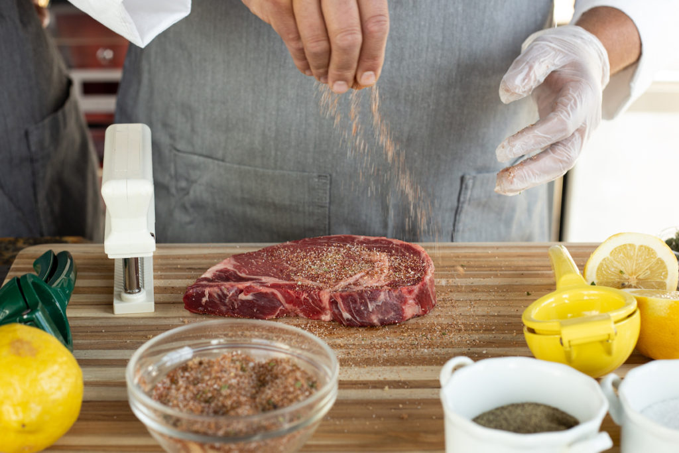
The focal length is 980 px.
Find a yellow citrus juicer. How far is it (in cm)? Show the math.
Pixel: (581, 321)
Edge pixels: (547, 294), (626, 359)
Apparent size = √((626 − 547)² + (359 − 294)²) = 102 px
Actual size ≈ 7.7 cm
Distance = focal length × actual size ÷ apparent size = 980 × 7.7 ÷ 102 = 74.0 cm
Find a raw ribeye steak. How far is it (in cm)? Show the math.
Pixel: (320, 282)
Edge pixels: (186, 290), (432, 278)
Apparent size = √((432 − 186)² + (290 − 278)²) = 246 px
Actual size ≈ 21.6 cm
Distance = focal length × actual size ÷ apparent size = 980 × 21.6 ÷ 246 = 86.0 cm
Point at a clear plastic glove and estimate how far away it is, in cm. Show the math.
Pixel: (557, 101)
Edge pixels: (525, 190), (579, 26)
Apparent size = √((579 − 525)² + (190 − 26)²) = 173 px
Actual size ≈ 16.5 cm
Distance = focal length × actual size ÷ apparent size = 980 × 16.5 ÷ 173 = 93.5 cm
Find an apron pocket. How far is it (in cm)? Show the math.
Pixel: (243, 203)
Edge pixels: (158, 201), (329, 205)
Apparent size = √((329 − 158)² + (205 − 201)²) = 171 px
Actual size ≈ 19.0 cm
Distance = focal length × actual size ÷ apparent size = 980 × 19.0 ÷ 171 = 108.9 cm
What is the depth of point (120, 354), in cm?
79.1
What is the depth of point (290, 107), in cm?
103.9
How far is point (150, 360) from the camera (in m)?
0.705
